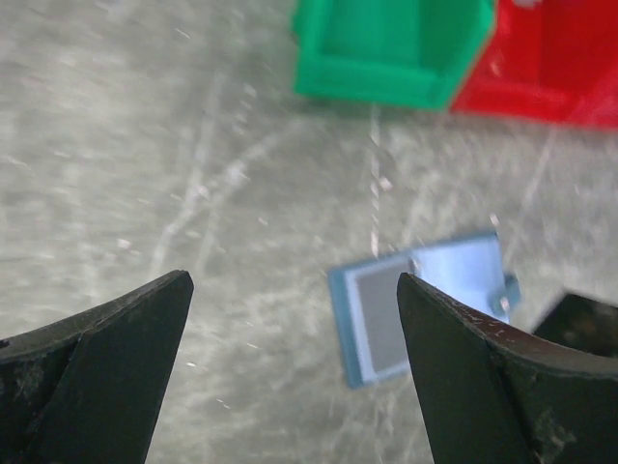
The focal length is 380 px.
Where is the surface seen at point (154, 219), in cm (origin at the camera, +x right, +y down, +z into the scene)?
(-11.1, -1.1, 27.2)

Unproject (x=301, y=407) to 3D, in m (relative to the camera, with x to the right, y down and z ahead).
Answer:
(-0.005, 0.142, 0.309)

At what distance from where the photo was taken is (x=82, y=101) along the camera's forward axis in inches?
10.08

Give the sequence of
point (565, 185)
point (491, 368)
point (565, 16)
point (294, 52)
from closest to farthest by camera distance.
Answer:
point (491, 368)
point (294, 52)
point (565, 16)
point (565, 185)

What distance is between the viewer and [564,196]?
358 millimetres

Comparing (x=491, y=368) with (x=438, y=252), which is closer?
(x=491, y=368)

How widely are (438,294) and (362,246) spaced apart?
188 millimetres

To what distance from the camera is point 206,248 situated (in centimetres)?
28.2

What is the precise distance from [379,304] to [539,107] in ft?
0.664

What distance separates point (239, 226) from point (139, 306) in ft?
0.583

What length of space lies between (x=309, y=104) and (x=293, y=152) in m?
0.039

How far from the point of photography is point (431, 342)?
11.8 cm

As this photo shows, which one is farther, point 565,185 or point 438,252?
point 565,185

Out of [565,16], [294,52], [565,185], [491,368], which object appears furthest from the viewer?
[565,185]

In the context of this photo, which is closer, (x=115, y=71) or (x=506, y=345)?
(x=506, y=345)

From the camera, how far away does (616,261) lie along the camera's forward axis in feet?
1.242

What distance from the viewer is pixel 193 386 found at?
28.7cm

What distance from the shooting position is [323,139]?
0.298 metres

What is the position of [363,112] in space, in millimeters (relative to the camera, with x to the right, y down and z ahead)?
(45, -98, 304)

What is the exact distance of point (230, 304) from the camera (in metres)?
0.289

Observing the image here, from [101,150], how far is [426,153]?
0.251 meters

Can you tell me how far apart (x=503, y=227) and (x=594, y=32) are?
165mm

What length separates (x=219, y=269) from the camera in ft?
0.937
